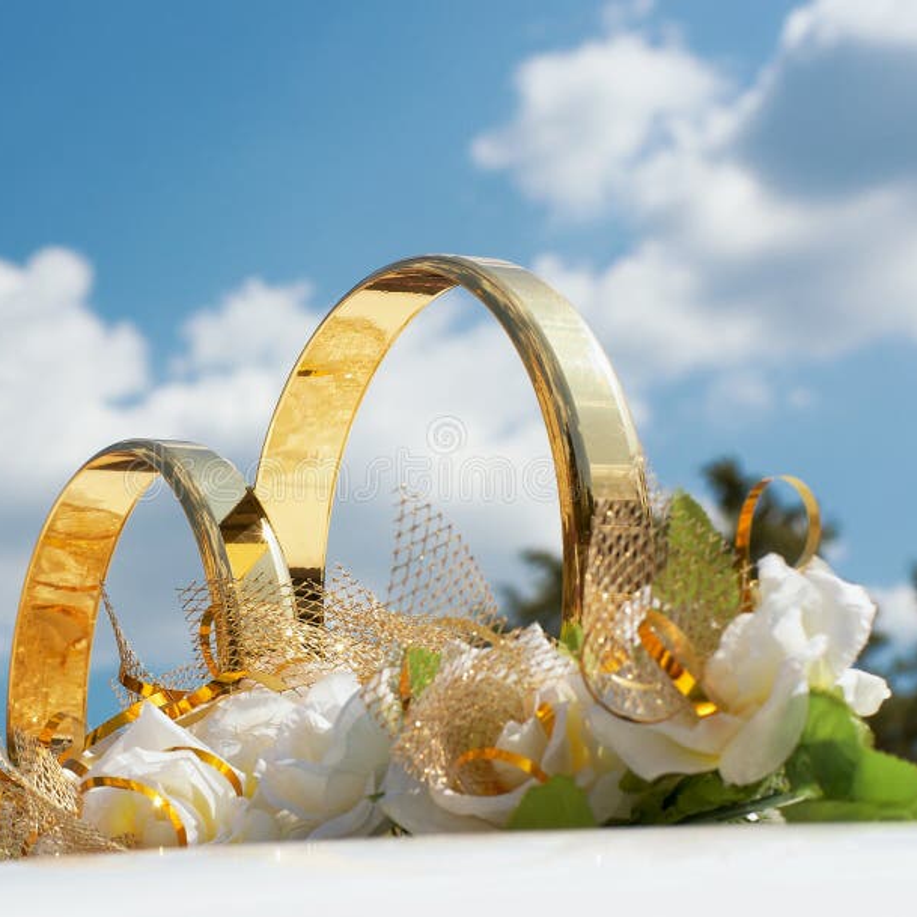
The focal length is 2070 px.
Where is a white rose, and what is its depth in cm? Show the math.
Location: (762, 681)
Edge pixels: (645, 777), (865, 594)
Size in pixels = sqrt((865 - 645)^2 + (777 - 594)^2) = 286 px
Actual size: about 12.5 cm
Distance = focal length * actual size / size in pixels = 2070 * 12.5 / 286 = 90.5 cm
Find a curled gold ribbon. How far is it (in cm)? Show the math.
Location: (749, 529)
Edge pixels: (741, 607), (800, 479)
Size in pixels = sqrt((800 - 741)^2 + (607 - 479)^2) = 141 px
Actual size: about 6.6 cm
Distance = focal length * actual size / size in pixels = 2070 * 6.6 / 141 = 96.9 cm
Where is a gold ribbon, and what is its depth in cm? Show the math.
Location: (146, 792)
Edge pixels: (86, 777), (188, 837)
Size in pixels = sqrt((188 - 86)^2 + (837 - 777)^2) = 118 px
Actual size: about 6.2 cm
Distance = focal length * actual size / size in pixels = 2070 * 6.2 / 118 = 108.8 cm
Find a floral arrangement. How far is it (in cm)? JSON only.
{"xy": [416, 655], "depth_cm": 100.9}
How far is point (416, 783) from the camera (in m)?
0.96
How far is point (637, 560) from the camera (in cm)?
99.9
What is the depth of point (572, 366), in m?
1.13
